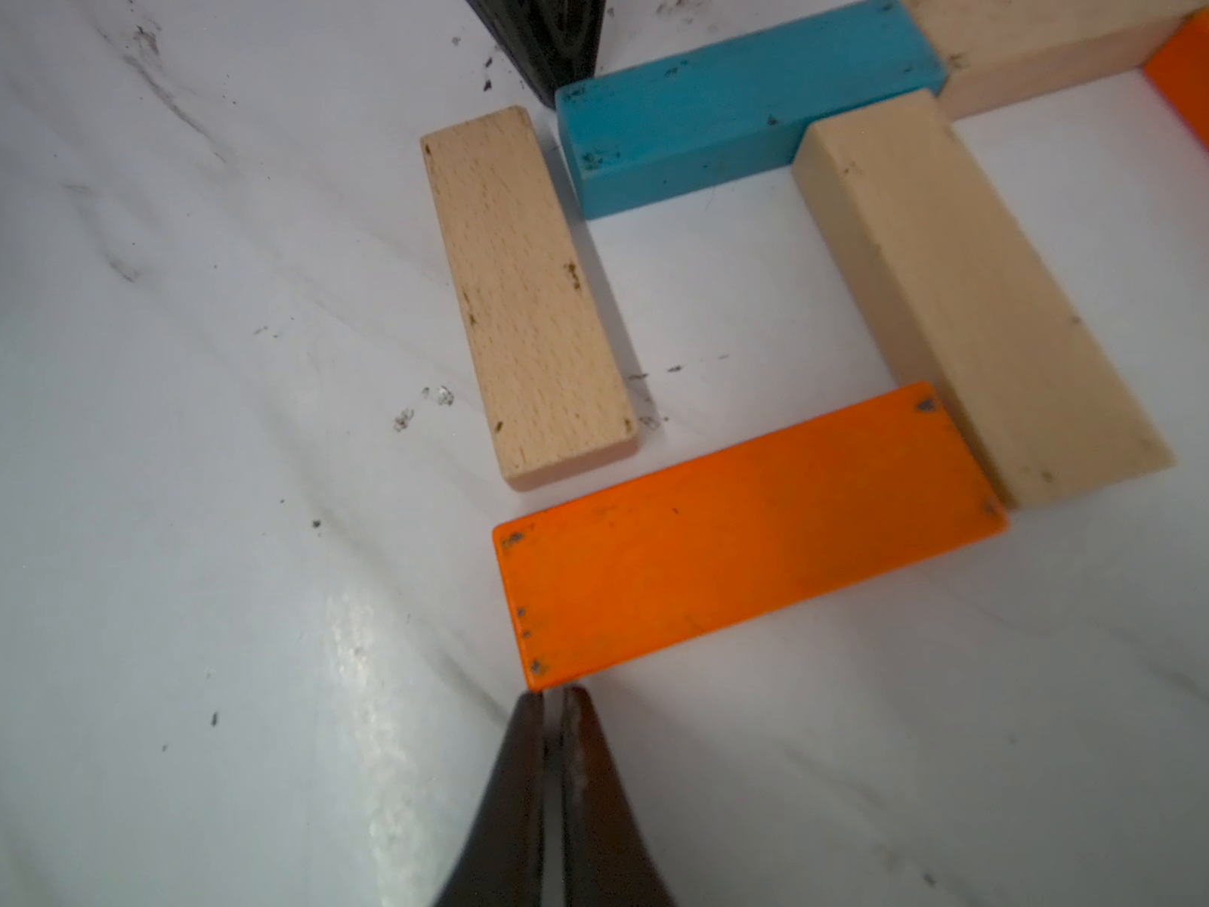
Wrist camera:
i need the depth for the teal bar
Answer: Around 122 mm.
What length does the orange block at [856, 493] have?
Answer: Around 88 mm.
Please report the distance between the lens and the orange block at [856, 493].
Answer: Around 92 mm.
